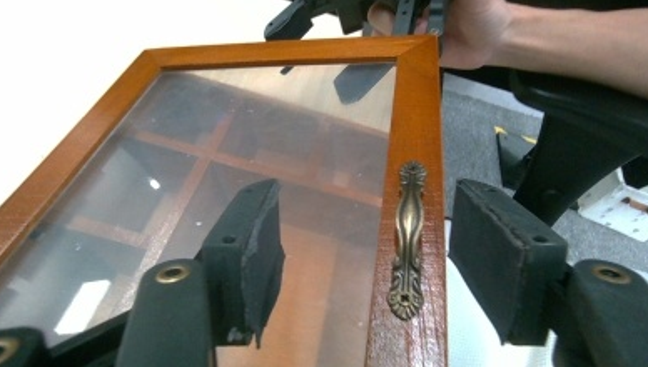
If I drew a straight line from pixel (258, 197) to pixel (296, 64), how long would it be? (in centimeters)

Pixel (296, 64) lies at a distance from pixel (258, 197) of about 15 centimeters.

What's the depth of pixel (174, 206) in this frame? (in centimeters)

The camera is separated from pixel (174, 206) by 17 centimeters.

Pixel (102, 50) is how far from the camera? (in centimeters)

Pixel (102, 50) has a depth from the camera of 34 centimeters.

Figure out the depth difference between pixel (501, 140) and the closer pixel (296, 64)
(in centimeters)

From the camera, pixel (501, 140) is more distant than pixel (296, 64) by 135 centimeters.

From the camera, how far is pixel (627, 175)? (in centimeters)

In this image, the depth of pixel (627, 175) is roughly 127 centimeters.

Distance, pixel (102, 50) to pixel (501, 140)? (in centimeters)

A straight line from pixel (102, 50) to pixel (501, 140) would be 158 centimeters long.

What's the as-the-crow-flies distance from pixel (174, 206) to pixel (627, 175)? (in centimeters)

Pixel (174, 206) and pixel (627, 175) are 160 centimeters apart.

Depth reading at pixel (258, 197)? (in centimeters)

The camera is separated from pixel (258, 197) by 9 centimeters.

